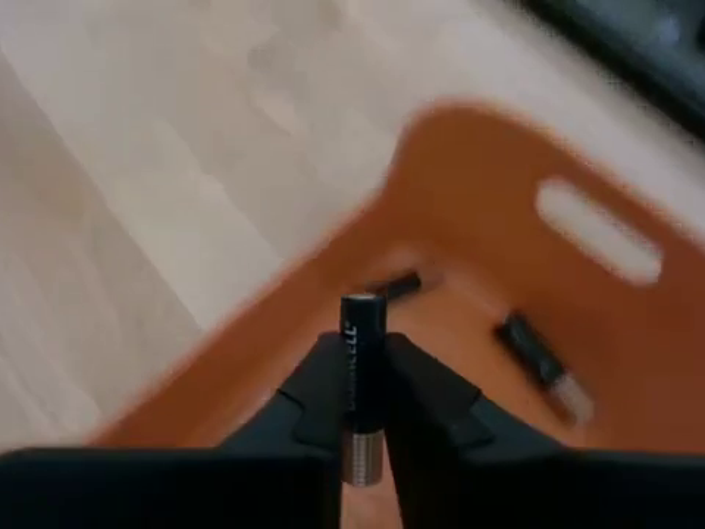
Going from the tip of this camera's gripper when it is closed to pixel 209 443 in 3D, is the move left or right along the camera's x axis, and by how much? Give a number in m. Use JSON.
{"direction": "left", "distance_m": 0.053}

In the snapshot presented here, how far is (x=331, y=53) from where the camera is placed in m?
0.274

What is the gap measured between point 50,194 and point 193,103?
0.082m

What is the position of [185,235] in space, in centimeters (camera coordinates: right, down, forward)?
(-7.2, -1.2, 20.1)

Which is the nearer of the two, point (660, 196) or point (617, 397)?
point (617, 397)

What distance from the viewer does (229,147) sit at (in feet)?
0.748

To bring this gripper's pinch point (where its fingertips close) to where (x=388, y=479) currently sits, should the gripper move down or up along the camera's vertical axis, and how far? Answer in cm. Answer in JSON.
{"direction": "down", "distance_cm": 5.6}

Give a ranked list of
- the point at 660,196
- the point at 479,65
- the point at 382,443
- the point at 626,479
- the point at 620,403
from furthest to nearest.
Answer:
the point at 479,65 → the point at 660,196 → the point at 620,403 → the point at 382,443 → the point at 626,479

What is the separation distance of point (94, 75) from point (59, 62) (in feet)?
0.067

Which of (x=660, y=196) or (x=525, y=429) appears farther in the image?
(x=660, y=196)

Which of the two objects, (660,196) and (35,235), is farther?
(660,196)

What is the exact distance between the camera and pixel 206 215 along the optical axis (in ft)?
0.682

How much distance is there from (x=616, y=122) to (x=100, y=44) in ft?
0.970

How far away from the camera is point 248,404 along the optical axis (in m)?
0.170

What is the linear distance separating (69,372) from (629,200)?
0.666ft

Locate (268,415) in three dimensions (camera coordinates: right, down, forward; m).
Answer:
(-0.012, 0.021, 0.067)

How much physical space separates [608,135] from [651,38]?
8.7cm

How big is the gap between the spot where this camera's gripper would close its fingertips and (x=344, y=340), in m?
0.013

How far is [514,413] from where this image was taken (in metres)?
0.186

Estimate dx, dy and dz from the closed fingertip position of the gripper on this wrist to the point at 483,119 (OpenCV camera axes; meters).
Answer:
(0.041, -0.068, 0.054)

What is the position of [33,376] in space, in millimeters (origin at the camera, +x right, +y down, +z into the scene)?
(-115, 41, 162)

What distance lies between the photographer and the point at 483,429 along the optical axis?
0.064 m

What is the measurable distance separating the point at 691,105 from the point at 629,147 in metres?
0.060

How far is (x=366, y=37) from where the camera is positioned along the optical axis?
0.286 m

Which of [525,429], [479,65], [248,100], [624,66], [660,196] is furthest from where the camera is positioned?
[624,66]

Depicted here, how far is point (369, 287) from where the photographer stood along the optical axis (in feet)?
0.649

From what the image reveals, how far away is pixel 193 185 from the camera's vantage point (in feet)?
0.700
